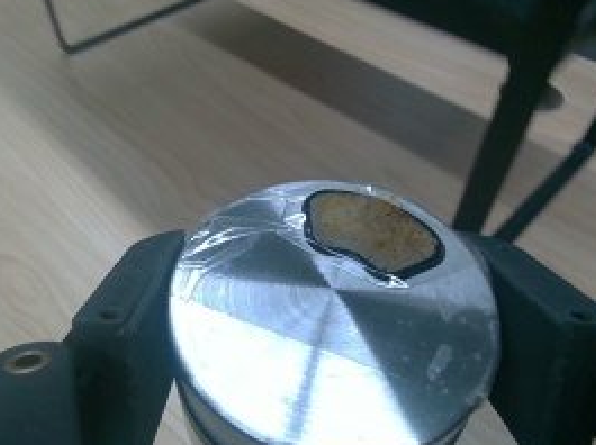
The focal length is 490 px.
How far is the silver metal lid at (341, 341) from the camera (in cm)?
8.3
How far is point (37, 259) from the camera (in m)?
0.389
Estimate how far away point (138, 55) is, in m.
0.602
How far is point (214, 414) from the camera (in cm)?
7.6
